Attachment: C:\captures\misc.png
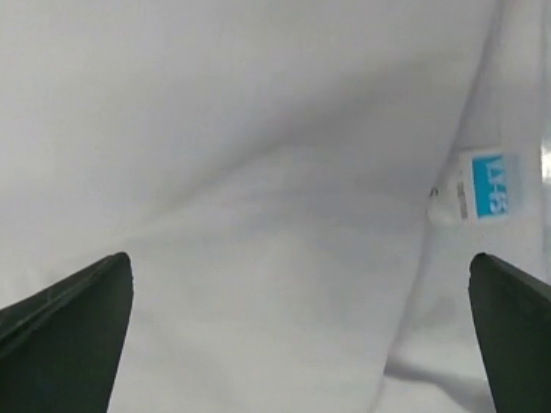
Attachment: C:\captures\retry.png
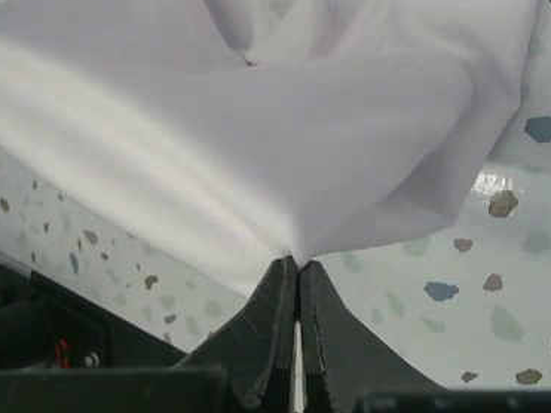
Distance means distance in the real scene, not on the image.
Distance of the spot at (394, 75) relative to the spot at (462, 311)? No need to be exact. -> 5 in.
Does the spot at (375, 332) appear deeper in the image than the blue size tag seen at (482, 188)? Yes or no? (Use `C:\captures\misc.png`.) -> Yes.
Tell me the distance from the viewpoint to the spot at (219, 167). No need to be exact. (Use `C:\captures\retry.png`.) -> 6 in.
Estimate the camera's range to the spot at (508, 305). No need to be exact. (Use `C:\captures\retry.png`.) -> 11 in.
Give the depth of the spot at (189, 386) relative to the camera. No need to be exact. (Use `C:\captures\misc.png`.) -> 10 in.
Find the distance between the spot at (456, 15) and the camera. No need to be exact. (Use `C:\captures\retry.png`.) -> 11 in.
